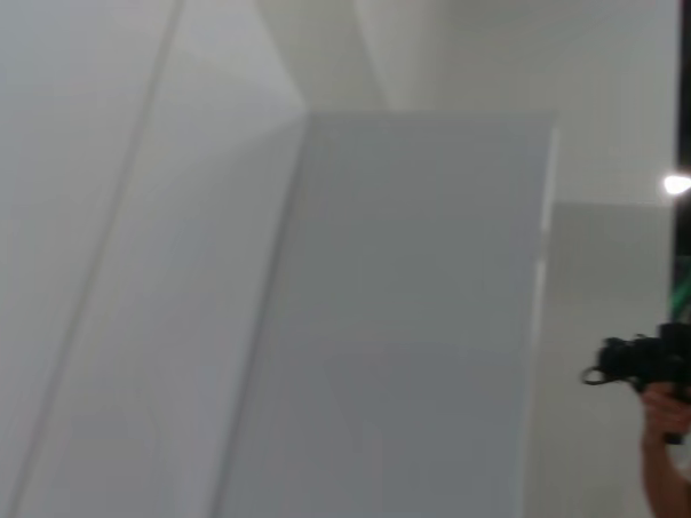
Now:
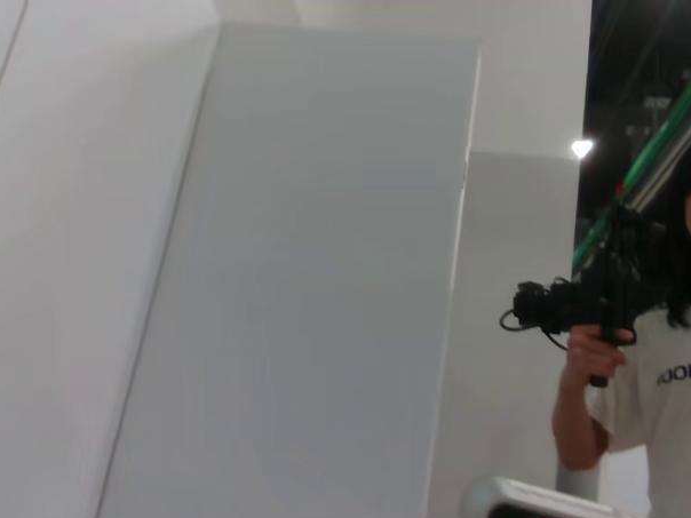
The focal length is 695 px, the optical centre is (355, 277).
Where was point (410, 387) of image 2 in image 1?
[494, 458]
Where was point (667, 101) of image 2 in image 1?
out of view
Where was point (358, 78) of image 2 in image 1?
[434, 156]
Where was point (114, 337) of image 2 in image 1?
[214, 412]
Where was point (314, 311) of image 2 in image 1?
[397, 383]
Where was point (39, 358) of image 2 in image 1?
[149, 438]
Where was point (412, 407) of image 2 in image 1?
[497, 479]
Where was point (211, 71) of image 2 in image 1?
[297, 157]
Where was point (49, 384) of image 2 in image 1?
[158, 461]
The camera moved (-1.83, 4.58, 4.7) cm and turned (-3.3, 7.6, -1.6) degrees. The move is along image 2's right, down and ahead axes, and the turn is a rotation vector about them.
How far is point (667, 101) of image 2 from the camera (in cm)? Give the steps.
Match in image 1: out of view, so can't triangulate
Depth by eye ≈ 441.4 cm
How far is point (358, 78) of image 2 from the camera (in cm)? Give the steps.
Match in image 1: (434, 156)
Lens distortion: small
Without the rotation = (434, 156) rotated by (3.3, -7.6, 1.6) degrees = (346, 116)
Parallax in y = 116 − 78 = 38 px
Pixels from centre = 116 − 277 = -161 px
Depth = (focal length × move down − pixels from centre × move ahead) ÷ parallax = (695 × 4.58 − (-161) × 4.7) ÷ 38 = (3183.1 − (-756.7)) ÷ 38 = 3939.8 ÷ 38 = 103.7 cm
